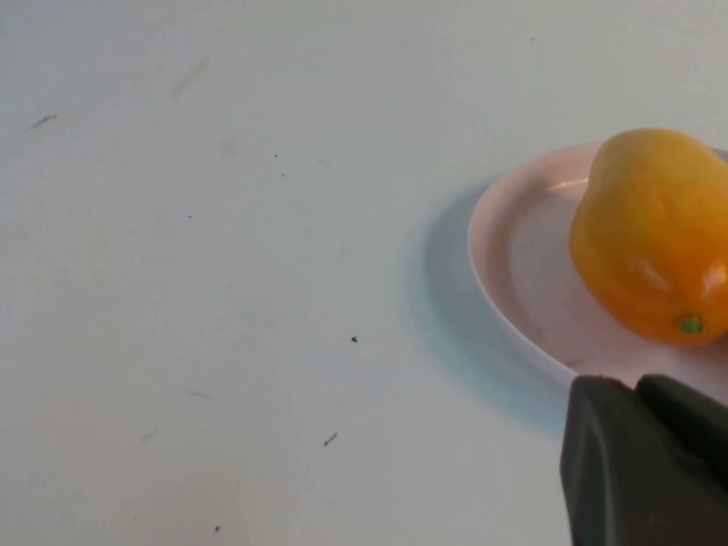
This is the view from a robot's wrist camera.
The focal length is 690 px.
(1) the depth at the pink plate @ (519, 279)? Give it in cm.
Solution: The depth is 32.2 centimeters.
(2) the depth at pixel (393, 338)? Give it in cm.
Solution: The depth is 29.8 centimeters.
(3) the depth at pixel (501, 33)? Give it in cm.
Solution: The depth is 53.0 centimeters.
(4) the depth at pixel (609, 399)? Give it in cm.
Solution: The depth is 10.1 centimeters.
